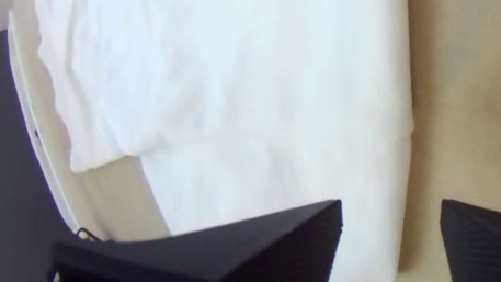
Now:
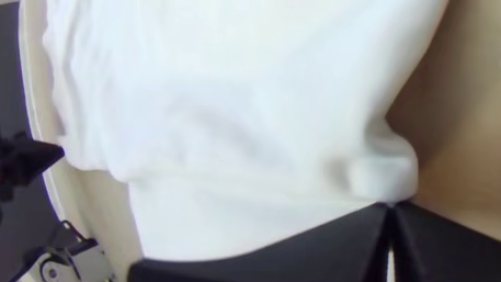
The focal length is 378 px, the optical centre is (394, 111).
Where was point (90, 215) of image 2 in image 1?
[106, 214]
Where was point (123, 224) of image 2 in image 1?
[139, 211]
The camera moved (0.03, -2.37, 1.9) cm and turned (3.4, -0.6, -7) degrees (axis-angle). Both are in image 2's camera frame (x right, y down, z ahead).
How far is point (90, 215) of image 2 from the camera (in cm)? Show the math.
Match in image 1: (106, 214)
Lens distortion: too large to triangulate
Depth ≈ 40.0 cm
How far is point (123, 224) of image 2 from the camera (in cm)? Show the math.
Match in image 1: (139, 211)
Lens distortion: too large to triangulate
Depth ≈ 29.8 cm
